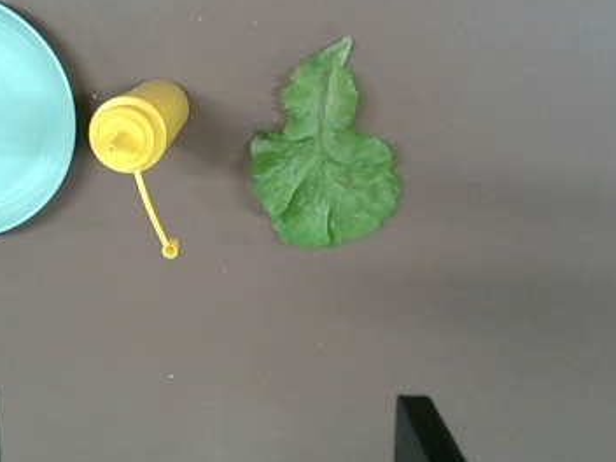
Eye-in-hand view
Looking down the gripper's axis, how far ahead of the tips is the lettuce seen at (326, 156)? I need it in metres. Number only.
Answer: 0.385
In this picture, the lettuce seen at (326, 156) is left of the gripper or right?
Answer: right
